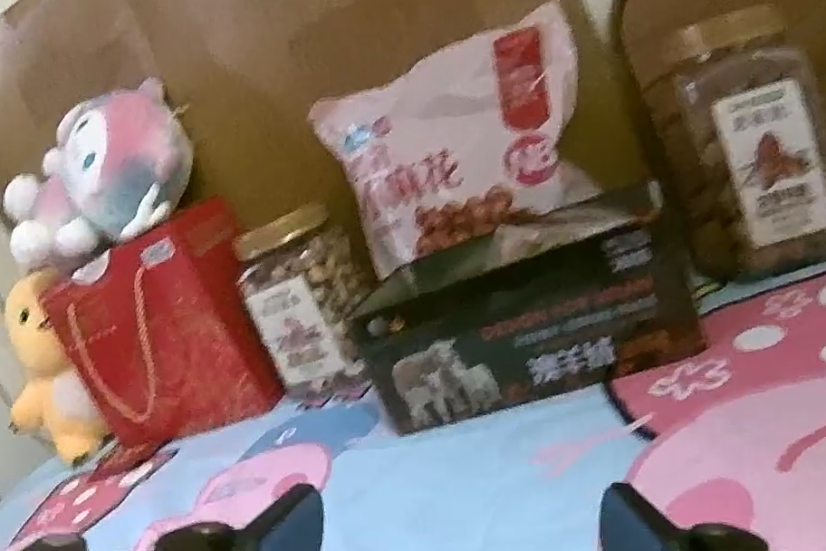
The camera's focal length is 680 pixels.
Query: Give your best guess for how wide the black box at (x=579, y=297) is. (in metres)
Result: About 0.198 metres
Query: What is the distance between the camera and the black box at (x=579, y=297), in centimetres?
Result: About 36.5 centimetres
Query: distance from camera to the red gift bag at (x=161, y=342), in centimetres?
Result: About 57.9 centimetres
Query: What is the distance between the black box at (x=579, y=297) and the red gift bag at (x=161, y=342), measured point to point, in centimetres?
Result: About 40.1 centimetres
